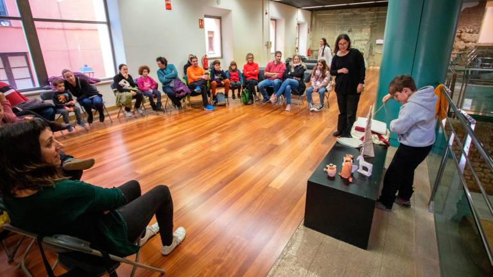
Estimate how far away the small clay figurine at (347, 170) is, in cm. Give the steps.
Edge pixels: (348, 154), (347, 181)
Real size ~ 21.9 cm
Size in the image = sqrt((348 - 347)**2 + (181 - 154)**2) = 27 px
Focal length ~ 260 px
Depth = focal length * real size / size in the image = 260 * 21.9 / 27 = 210.9 cm
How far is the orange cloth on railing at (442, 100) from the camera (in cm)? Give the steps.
Edge pixels: (439, 83), (443, 119)
Real size ~ 34.9 cm
Size in the image = sqrt((443 - 439)**2 + (119 - 83)**2) = 36 px
Depth = focal length * real size / size in the image = 260 * 34.9 / 36 = 252.1 cm
